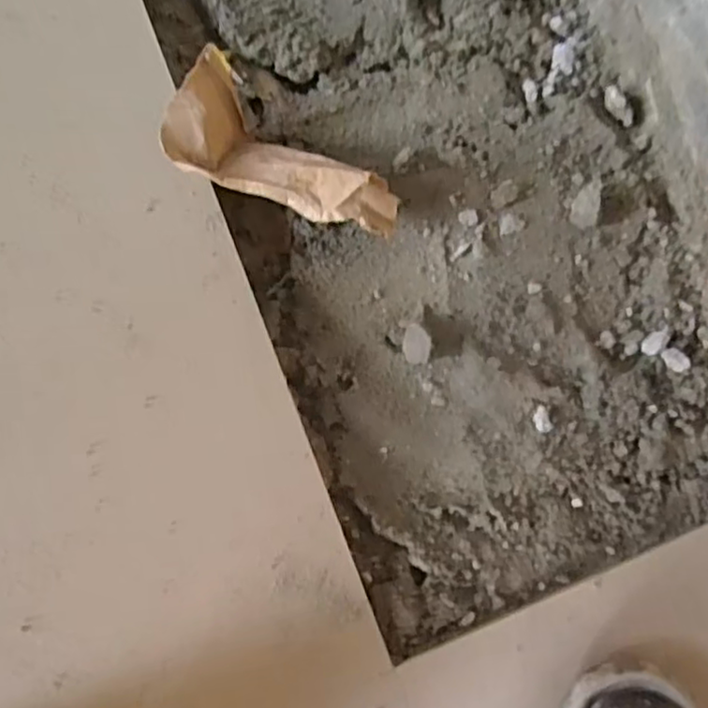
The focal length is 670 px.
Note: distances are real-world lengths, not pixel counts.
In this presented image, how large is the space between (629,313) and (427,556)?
253mm

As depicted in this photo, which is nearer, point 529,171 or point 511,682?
point 511,682

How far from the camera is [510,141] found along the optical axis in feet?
1.754

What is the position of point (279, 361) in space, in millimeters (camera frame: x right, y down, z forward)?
(-55, 6, 493)

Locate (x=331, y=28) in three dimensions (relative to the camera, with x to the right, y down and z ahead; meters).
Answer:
(-0.017, -0.258, 0.531)

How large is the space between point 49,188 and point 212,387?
0.180 m

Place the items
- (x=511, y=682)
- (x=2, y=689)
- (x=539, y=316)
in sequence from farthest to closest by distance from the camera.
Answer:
(x=539, y=316), (x=511, y=682), (x=2, y=689)

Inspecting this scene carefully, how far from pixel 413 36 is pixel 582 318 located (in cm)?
26.5

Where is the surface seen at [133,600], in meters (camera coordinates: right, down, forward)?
(-0.148, 0.165, 0.448)

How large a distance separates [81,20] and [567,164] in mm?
385

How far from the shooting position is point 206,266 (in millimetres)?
480

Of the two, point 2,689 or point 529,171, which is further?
point 529,171

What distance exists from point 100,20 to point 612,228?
423mm

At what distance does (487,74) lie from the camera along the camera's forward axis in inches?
21.23

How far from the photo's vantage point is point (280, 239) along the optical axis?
1.698 feet

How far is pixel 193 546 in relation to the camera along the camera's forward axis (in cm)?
45.9

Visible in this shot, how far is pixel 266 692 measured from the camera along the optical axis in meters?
0.457

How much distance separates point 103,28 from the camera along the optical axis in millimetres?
485

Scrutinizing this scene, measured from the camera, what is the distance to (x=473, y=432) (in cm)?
51.6

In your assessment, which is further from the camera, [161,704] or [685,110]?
[685,110]

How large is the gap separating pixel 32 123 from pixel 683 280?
514 millimetres

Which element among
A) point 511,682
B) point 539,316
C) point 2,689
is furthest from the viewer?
point 539,316

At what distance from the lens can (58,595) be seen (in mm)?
445
